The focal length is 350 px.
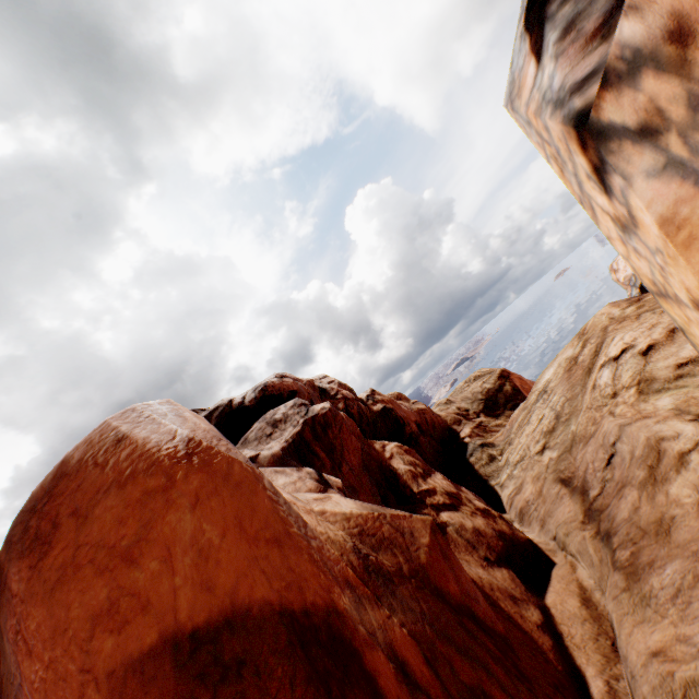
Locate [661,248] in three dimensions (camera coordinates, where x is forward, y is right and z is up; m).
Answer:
(4.77, 4.26, 1.38)

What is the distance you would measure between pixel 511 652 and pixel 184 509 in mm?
2321

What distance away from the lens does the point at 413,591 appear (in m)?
2.22

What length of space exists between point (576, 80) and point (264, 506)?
23.3 ft

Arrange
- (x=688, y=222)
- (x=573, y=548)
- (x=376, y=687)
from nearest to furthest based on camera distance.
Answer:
1. (x=376, y=687)
2. (x=688, y=222)
3. (x=573, y=548)

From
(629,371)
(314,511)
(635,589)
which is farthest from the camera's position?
(629,371)

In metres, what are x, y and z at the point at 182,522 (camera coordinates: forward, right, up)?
(1.72, -0.82, -0.85)

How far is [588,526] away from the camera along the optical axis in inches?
347

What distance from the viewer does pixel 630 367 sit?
10602mm

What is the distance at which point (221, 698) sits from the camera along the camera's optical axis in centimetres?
131

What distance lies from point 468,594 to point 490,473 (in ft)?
54.0

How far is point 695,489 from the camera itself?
615cm

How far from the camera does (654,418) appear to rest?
7758 mm

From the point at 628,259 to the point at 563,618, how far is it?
751cm

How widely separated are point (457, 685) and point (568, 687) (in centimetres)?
651

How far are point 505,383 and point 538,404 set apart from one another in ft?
36.9

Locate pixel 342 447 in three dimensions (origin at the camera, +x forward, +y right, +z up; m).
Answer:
(10.93, -0.22, -3.06)

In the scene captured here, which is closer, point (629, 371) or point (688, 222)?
point (688, 222)

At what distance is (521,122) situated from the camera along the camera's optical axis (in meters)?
8.20

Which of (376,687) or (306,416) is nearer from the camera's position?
(376,687)

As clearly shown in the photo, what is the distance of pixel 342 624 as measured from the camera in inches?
61.4

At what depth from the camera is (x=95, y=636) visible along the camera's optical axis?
151cm

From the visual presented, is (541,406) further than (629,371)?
Yes
